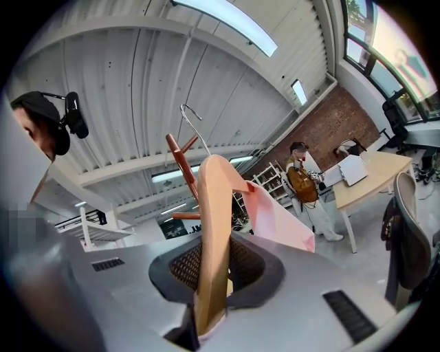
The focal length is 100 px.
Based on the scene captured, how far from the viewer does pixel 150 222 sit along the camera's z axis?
166.72 inches

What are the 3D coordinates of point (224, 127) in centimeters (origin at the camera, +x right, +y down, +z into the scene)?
(10.0, -115.7, 219.6)

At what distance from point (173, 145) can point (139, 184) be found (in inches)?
107.60

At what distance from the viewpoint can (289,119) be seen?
3081 millimetres

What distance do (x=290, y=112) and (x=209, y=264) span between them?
4.221m

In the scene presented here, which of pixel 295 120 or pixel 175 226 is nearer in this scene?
pixel 295 120

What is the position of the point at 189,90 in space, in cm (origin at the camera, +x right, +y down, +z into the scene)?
(-40.4, -119.9, 113.1)

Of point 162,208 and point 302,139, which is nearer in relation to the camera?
point 302,139

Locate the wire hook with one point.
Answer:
(192, 127)

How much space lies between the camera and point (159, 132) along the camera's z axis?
4.815ft

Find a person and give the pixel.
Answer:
(302,180)

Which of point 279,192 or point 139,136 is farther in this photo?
point 279,192

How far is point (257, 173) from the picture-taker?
4.743 m

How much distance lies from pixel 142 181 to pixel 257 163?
4486 mm

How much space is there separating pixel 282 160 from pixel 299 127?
1412 millimetres

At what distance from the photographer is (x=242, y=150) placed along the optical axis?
329.7 cm

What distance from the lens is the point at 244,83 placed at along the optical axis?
1.359 metres

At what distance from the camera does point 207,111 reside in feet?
5.266

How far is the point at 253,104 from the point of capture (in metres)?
1.893

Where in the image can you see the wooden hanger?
(214, 207)
